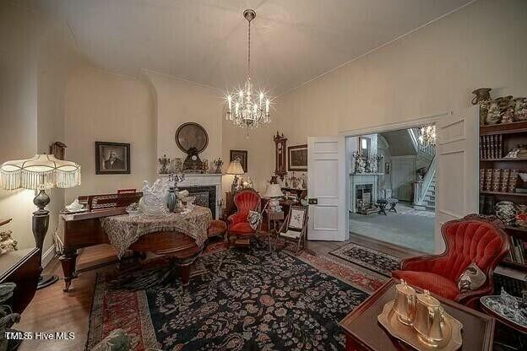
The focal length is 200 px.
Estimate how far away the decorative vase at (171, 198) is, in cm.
261.1
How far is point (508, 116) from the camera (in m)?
2.261
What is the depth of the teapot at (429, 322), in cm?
114.8
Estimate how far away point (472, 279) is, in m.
1.708
